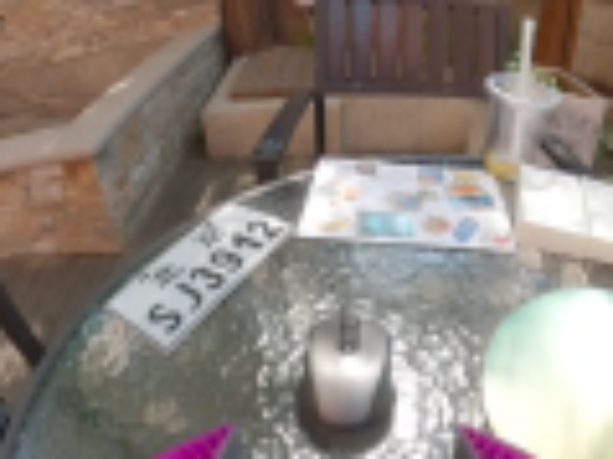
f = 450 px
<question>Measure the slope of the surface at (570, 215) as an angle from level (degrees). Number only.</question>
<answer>2</answer>
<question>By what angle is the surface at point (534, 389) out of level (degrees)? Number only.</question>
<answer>1</answer>
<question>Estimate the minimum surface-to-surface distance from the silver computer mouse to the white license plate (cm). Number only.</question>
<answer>9.8</answer>
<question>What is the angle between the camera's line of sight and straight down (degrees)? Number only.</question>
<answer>54</answer>
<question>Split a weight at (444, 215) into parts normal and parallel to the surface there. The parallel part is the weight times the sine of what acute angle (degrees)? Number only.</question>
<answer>2</answer>
